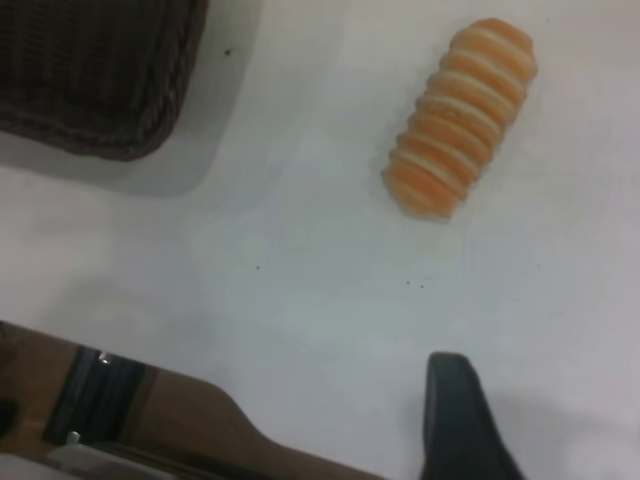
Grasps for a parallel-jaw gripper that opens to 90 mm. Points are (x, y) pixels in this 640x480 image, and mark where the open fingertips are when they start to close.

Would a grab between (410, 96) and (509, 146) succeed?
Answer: Yes

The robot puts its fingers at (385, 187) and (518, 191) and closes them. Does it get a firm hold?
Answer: No

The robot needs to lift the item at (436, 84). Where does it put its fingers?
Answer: [[404, 97], [515, 150]]

